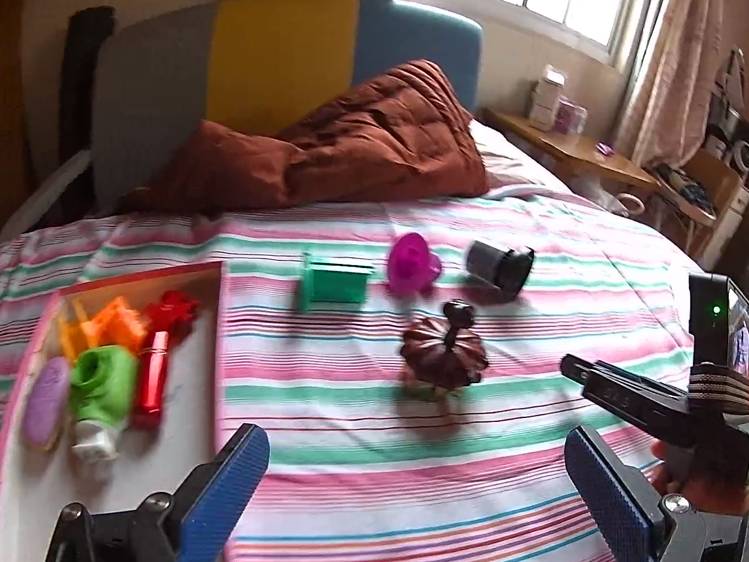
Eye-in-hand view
Verify: width of the small dark brown figurine at (442, 355) > 0.04 meters? Answer in JSON.

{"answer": true}

Any idea how far the red cylinder at (153, 360) is from the small dark brown figurine at (442, 355)? Report lengths in m. Answer in JSON.

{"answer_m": 0.199}

Let me know the depth of the striped bedspread at (407, 529). Report lengths in m. Answer in JSON.

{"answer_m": 0.176}

